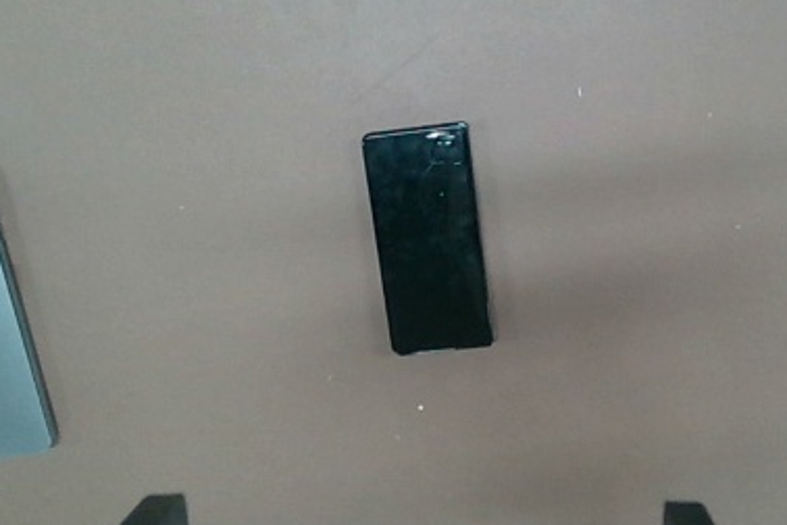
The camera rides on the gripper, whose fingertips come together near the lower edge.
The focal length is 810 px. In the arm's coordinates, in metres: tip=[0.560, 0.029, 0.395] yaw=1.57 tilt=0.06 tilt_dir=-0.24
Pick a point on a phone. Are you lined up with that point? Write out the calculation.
Phone: pixel (419, 169)
Where the gripper would land: (472, 212)
Gap right in the image: about -0.036 m
Gap up in the image: about 0.029 m
Image right, in the arm's axes = (cos(yaw), sin(yaw)) = (cos(1.57), sin(1.57)) = (0.001, 1.000)
Image up, in the arm's axes = (-sin(yaw), cos(yaw)) = (-1.000, 0.001)
Move = gap right * image right + gap up * image up = -0.036 * (0.001, 1.000) + 0.029 * (-1.000, 0.001) = (-0.029, -0.036) m
Target = tip + move = (0.560, 0.029) + (-0.029, -0.036) = (0.531, -0.007) m
Length of the move = sqrt((-0.029)^2 + (-0.036)^2) = 0.046 m
Lined up (within 0.02 m)? 0.046 >= 0.02, so no
